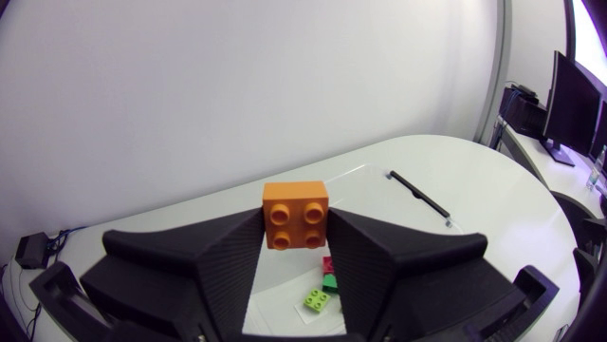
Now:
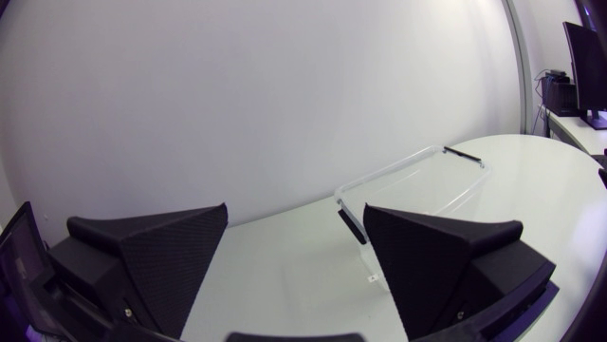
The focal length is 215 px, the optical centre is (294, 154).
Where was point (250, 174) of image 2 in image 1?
[116, 160]
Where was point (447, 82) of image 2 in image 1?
[401, 61]
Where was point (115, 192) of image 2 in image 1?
out of view
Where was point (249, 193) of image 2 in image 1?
[118, 183]
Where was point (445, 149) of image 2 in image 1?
[390, 175]
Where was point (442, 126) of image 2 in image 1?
[382, 114]
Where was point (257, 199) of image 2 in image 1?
[128, 191]
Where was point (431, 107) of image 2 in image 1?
[372, 88]
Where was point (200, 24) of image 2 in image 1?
out of view
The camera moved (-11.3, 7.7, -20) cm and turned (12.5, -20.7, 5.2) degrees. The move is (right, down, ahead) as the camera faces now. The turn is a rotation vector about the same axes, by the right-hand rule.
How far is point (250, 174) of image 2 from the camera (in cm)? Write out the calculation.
Match in image 1: (116, 160)
Lens distortion: too large to triangulate
Estimated depth ≈ 68.3 cm
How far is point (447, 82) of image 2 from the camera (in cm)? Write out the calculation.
Match in image 1: (401, 61)
Lens distortion: too large to triangulate
Estimated depth ≈ 67.1 cm
